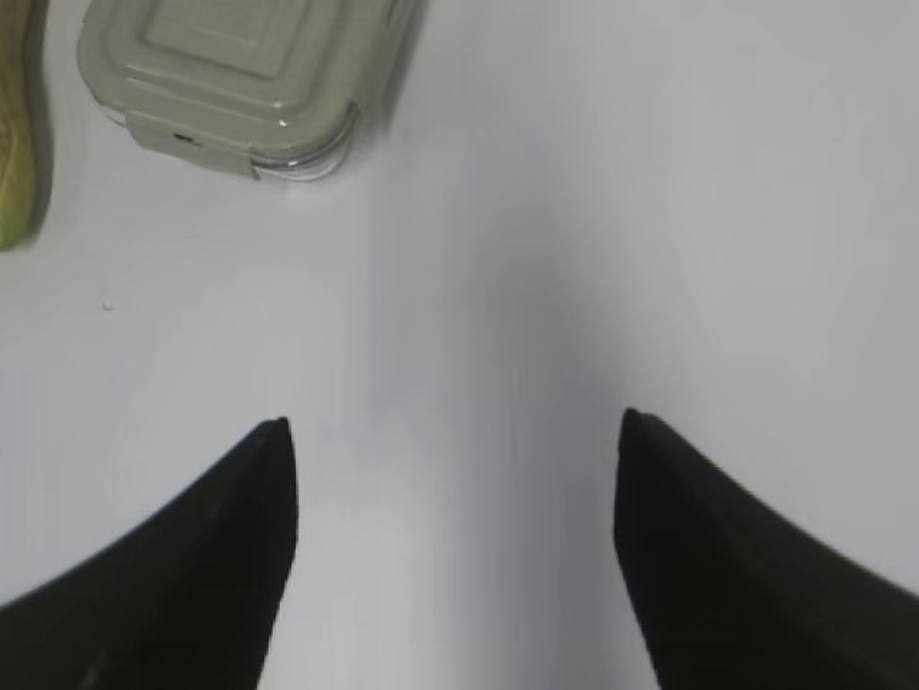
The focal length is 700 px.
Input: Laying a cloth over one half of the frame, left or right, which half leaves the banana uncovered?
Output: Right.
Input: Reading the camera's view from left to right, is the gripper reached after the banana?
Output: Yes.
